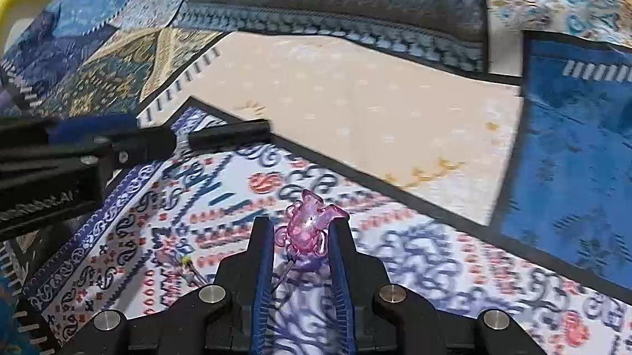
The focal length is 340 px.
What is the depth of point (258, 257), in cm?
9.7
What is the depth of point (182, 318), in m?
0.07
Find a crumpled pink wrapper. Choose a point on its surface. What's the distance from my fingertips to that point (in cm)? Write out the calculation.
Where the fingertips would meet: pixel (297, 239), depth: about 12.9 cm
Crumpled pink wrapper: pixel (306, 225), depth: about 14.8 cm
Forward = object depth - fingertip depth = 14.8 - 12.9 = 1.9 cm
Right of the fingertips: about 0.4 cm
Down from the fingertips: about -0.1 cm
Straight-line distance = sqrt(forward^2 + right^2 + down^2) = sqrt(1.9^2 + 0.4^2 + (-0.1)^2) = 1.9 cm
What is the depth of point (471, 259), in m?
0.13
